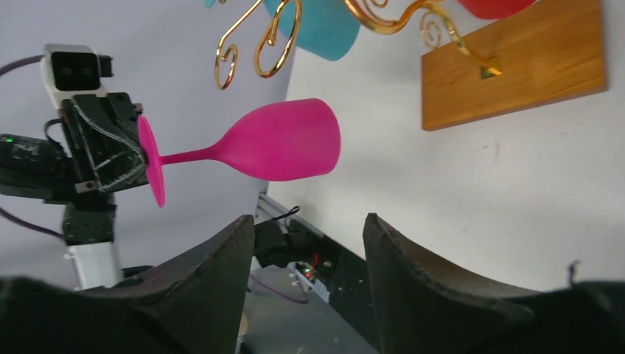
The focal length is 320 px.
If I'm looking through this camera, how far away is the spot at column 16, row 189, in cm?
Approximately 35.1 centimeters.
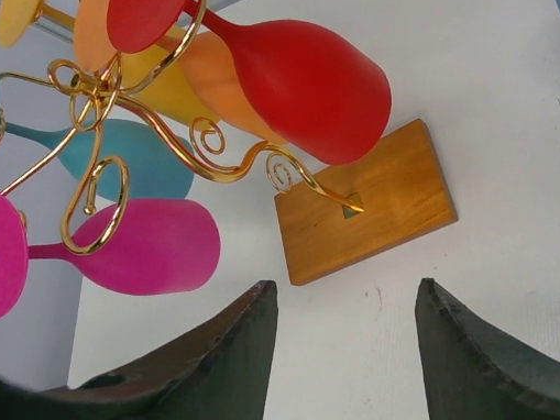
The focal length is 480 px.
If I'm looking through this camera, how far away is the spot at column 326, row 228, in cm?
Approximately 55.3 centimeters.
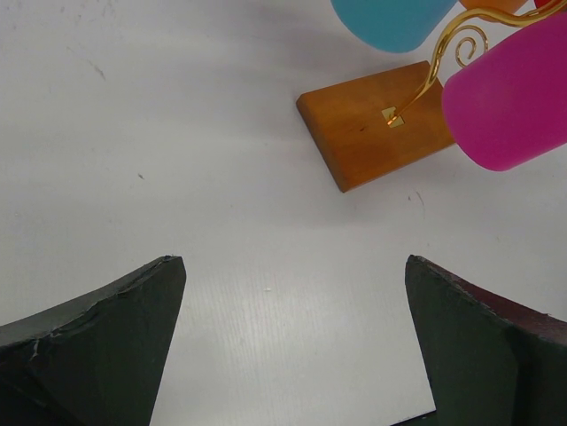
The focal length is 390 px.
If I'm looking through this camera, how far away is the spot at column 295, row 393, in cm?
Approximately 35.5 centimeters.
